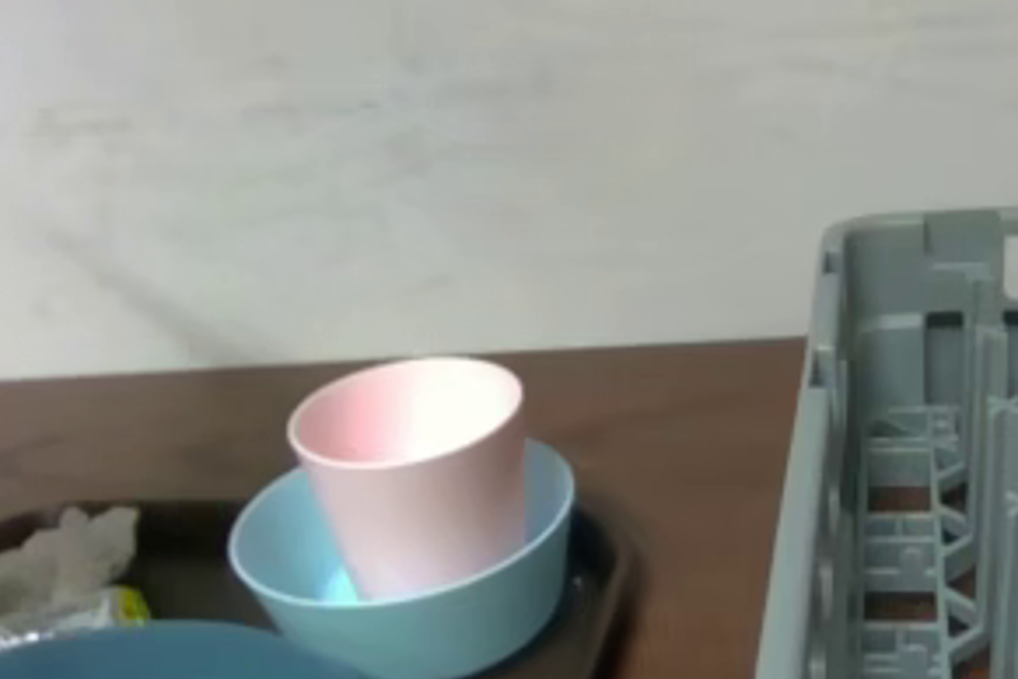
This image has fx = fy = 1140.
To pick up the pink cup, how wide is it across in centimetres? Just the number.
6.5
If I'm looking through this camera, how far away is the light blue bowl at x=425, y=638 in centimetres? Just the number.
36.0
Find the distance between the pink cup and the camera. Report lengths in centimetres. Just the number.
34.0
